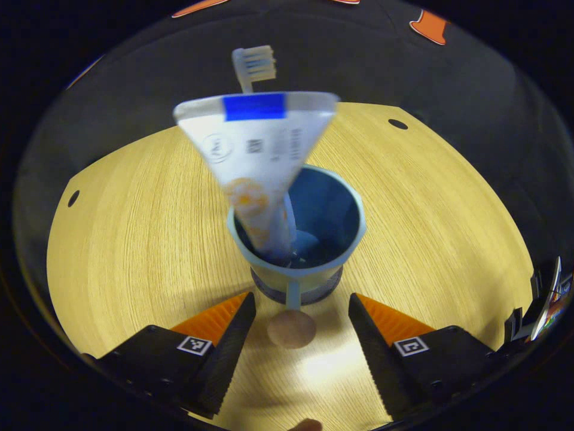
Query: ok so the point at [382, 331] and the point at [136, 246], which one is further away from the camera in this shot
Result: the point at [136, 246]
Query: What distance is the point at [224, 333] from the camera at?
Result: 4 inches
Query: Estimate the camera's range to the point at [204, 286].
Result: 8 inches
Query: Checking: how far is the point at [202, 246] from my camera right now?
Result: 9 inches
